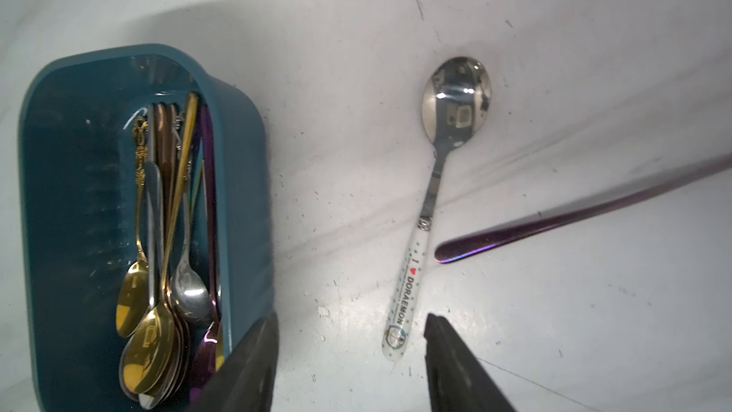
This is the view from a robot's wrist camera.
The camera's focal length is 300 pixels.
Must the jaws be moved left so they line up with the purple spoon near (210, 350)?
Options: No | Yes
Yes
How far left or right, up or down, and forward or back must the fingertips move to reach the rounded teal plastic storage box near (86, 94)?
Options: left 0.19 meters, down 0.04 meters, forward 0.14 meters | right 0.19 meters, down 0.04 meters, forward 0.14 meters | left 0.19 meters, up 0.04 meters, forward 0.14 meters | right 0.19 meters, up 0.04 meters, forward 0.14 meters
left 0.19 meters, up 0.04 meters, forward 0.14 meters
Q: Based on the wrist camera image, which vertical direction must the end effector shift to point directly at the purple spoon near (210, 350)?
Options: up | down
down
Forward gap along the gripper's axis between gripper tips and the purple spoon near (210, 350)?
Options: 0.04 meters | 0.07 meters
0.07 meters
